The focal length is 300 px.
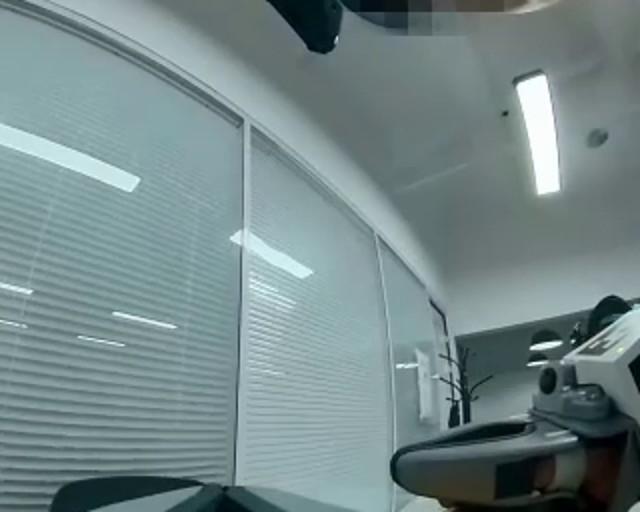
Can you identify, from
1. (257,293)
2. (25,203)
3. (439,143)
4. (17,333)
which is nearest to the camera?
(17,333)

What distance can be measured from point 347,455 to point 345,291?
2.228 ft

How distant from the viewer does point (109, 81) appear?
0.741 meters

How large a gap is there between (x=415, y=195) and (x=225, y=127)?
2095mm

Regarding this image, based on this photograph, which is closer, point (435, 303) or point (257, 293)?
point (257, 293)

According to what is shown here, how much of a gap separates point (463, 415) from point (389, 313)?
917 mm

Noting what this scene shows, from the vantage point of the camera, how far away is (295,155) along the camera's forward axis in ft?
4.545

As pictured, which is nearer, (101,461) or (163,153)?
(101,461)

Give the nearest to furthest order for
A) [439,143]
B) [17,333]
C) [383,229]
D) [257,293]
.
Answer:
[17,333] < [257,293] < [383,229] < [439,143]

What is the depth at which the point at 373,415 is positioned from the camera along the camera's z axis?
125.6cm

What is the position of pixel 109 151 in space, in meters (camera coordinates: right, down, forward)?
(-0.500, -0.302, 0.656)

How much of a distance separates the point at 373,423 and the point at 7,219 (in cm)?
145.8

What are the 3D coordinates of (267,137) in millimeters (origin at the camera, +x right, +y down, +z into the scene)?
(-195, -494, 1264)

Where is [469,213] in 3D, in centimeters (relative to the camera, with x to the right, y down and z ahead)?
(145.9, -45.7, 313.1)

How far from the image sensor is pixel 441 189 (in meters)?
2.890

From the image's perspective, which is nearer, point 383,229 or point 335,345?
point 335,345

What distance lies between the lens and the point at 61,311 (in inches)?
16.64

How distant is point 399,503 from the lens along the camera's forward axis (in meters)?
1.275

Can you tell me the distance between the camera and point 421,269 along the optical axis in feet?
8.736

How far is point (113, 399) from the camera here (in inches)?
17.28

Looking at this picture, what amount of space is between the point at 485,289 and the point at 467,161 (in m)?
1.287

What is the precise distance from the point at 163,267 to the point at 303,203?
0.761m

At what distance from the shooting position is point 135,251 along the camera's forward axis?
2.020 ft
